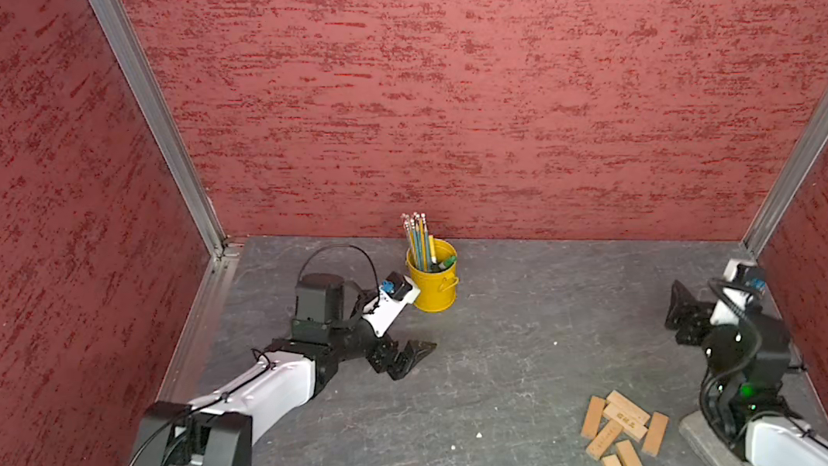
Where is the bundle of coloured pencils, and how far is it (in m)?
(424, 250), 1.053 m
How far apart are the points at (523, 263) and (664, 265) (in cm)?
30.1
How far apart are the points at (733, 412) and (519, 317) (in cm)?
49.2
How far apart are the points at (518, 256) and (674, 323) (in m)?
0.46
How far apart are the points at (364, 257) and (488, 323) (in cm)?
41.1
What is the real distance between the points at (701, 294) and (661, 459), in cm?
38.8
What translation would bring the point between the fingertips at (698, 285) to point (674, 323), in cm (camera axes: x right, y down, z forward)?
-5.7, 5.6, -5.1
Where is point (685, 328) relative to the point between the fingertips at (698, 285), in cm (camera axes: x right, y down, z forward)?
-4.9, 6.2, -7.5
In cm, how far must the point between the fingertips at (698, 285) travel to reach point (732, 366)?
20.3
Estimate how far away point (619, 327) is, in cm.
110.1
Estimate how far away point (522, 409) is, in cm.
98.3
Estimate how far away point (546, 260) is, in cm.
121.3
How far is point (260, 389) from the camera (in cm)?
57.6
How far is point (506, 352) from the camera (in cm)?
105.7
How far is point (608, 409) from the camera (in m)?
0.97
